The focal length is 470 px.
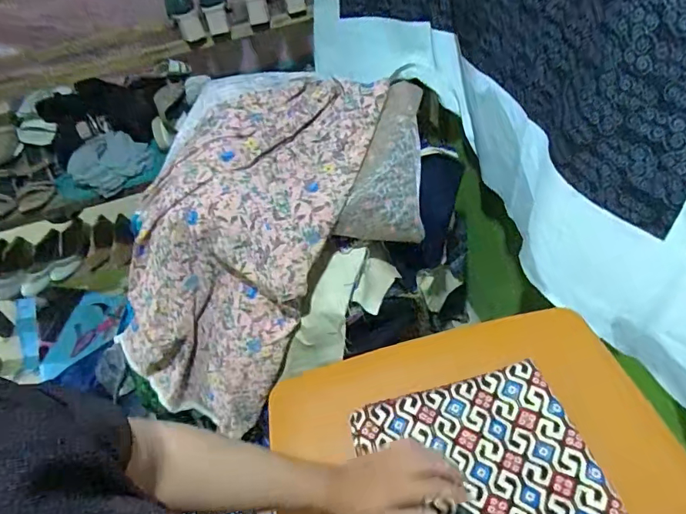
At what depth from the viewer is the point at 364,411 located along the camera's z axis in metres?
0.608

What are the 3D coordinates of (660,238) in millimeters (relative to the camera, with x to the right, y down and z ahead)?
(388, -23, 573)

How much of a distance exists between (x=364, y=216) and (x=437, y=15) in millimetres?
599

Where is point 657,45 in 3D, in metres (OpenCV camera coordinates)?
(0.321, -0.216, 0.477)

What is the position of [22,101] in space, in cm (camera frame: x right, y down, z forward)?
(-81.4, -39.7, 119.3)

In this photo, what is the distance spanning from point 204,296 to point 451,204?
1.853 ft

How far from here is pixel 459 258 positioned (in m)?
1.245

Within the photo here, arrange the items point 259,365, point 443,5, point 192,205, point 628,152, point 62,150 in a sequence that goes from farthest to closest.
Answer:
point 62,150 → point 443,5 → point 259,365 → point 192,205 → point 628,152

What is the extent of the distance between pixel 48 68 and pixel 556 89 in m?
1.171

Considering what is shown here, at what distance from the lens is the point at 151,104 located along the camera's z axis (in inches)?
48.66

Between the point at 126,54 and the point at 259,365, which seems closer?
the point at 259,365

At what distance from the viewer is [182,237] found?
0.801m

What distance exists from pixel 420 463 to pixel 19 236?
1.570 m

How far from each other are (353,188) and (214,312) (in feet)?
1.126

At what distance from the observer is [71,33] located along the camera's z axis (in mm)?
1176

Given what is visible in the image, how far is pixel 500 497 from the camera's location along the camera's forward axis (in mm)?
531

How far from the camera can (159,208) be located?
32.56 inches

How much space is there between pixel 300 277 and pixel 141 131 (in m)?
0.782

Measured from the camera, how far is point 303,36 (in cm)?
121.5

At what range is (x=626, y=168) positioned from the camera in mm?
569

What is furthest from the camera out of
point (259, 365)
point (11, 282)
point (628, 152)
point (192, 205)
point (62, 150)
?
point (11, 282)

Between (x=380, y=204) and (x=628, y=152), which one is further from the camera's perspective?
(x=380, y=204)

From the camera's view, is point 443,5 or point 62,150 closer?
point 443,5
